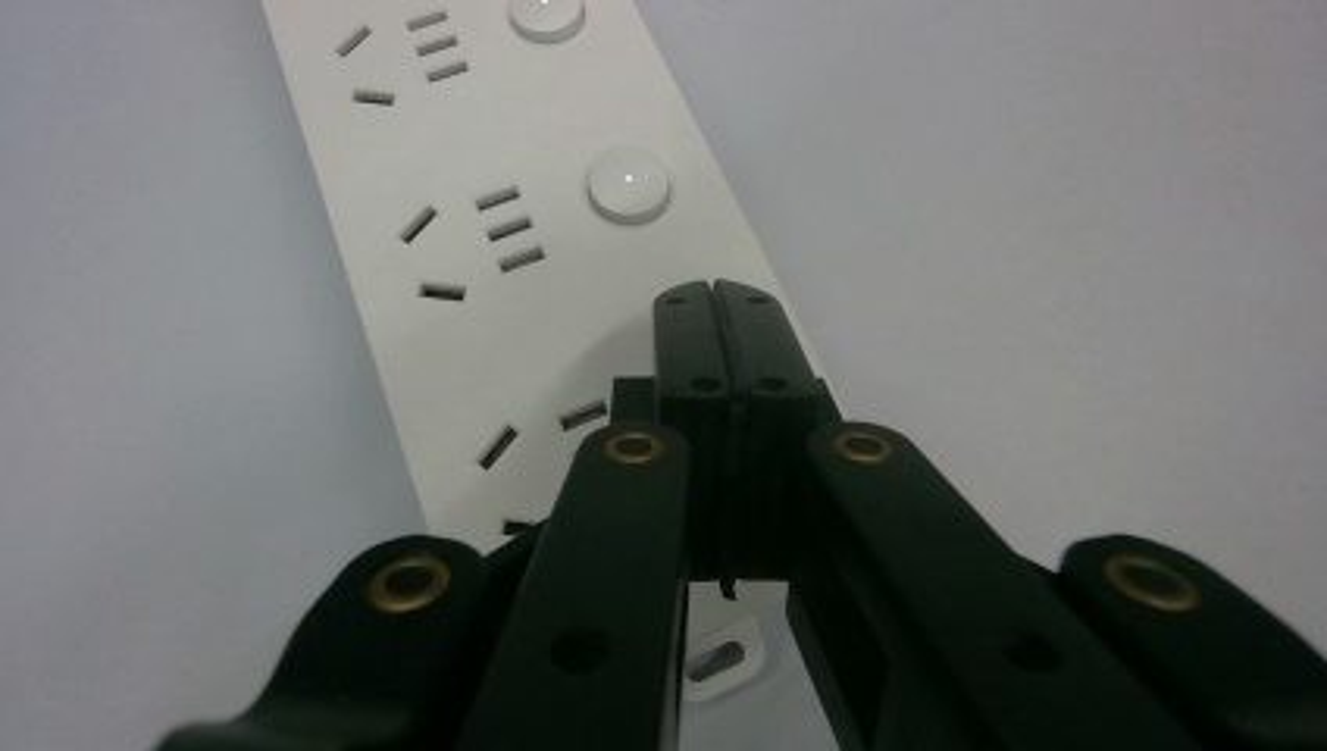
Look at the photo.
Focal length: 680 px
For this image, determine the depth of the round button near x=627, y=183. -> 12.1cm
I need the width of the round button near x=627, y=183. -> 1.5cm
